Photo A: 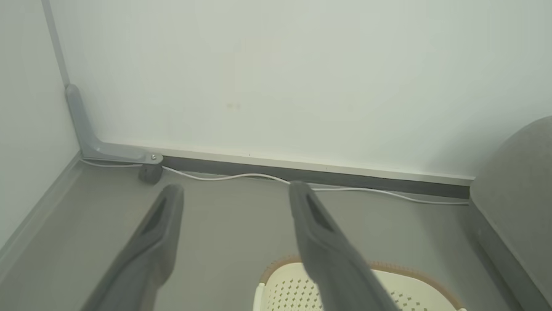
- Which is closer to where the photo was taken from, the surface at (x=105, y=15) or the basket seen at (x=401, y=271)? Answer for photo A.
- the basket seen at (x=401, y=271)
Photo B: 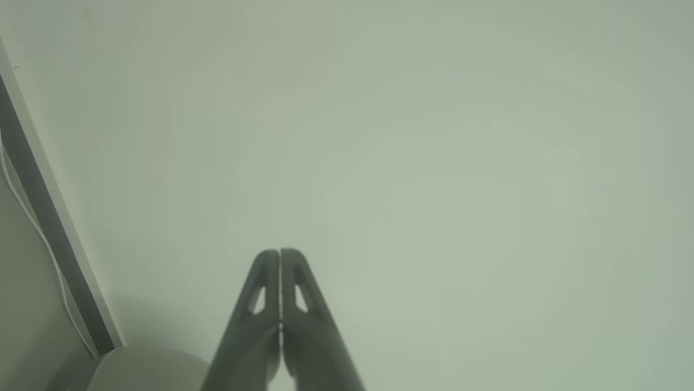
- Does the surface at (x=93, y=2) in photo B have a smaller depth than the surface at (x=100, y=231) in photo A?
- yep
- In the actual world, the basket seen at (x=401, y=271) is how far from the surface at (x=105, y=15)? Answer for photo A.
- 71.6 centimeters
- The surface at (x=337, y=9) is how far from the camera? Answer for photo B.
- 56.5 centimeters
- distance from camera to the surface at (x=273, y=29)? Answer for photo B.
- 56.8 centimeters
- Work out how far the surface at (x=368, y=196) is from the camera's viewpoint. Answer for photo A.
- 84.6 centimeters
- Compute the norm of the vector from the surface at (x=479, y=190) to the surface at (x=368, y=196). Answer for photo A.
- 24.8 centimeters
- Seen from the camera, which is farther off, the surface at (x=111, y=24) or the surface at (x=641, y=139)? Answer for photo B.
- the surface at (x=641, y=139)
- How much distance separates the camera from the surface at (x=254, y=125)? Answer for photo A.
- 75.3 centimeters
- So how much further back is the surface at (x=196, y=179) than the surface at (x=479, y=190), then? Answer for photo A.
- 10.7 centimeters
